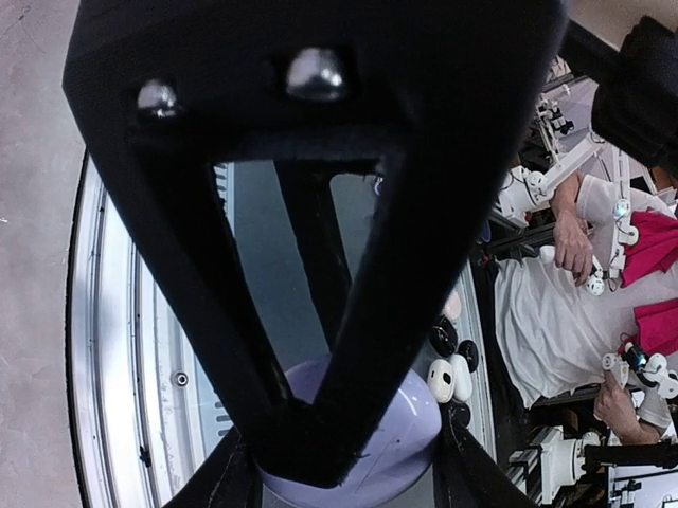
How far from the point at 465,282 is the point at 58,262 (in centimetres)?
56.9

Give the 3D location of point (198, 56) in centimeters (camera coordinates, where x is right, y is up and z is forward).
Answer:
(-1.6, 2.2, 3.6)

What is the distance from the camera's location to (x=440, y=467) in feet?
0.287

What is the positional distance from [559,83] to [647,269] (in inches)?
107.20

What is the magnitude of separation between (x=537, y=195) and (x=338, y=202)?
23.45 inches

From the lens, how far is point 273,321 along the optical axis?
0.306m

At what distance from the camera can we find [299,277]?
1.119ft

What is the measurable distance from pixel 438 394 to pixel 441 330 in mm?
81

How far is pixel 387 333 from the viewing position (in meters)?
0.053

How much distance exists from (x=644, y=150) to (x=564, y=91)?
3.419m

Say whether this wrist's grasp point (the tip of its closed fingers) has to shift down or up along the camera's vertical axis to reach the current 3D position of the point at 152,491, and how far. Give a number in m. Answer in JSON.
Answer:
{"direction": "down", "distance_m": 0.106}

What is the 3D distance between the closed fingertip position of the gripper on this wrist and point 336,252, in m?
0.051

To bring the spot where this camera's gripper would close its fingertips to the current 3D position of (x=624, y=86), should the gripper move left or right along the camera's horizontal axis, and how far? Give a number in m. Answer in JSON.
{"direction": "right", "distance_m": 0.053}

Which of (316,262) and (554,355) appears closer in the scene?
(316,262)

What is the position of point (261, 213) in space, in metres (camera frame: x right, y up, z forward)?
(-0.070, 0.037, 0.328)

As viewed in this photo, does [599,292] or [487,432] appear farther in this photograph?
[599,292]

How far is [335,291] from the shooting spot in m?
0.094

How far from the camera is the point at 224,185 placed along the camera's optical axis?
0.306 meters

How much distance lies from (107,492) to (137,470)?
27 mm

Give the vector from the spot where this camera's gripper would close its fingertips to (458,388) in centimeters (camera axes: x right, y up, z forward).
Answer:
(15.2, -12.4, 35.6)

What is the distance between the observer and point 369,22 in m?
0.034

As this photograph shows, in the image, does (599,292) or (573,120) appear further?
(573,120)

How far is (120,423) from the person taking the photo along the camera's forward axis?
194 millimetres

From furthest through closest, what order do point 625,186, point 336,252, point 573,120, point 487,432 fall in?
point 573,120
point 625,186
point 487,432
point 336,252

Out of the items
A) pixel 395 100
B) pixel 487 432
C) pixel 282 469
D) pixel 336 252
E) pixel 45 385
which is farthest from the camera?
pixel 487 432

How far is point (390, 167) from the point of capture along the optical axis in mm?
42

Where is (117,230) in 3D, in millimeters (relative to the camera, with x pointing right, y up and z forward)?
(-156, 17, 229)
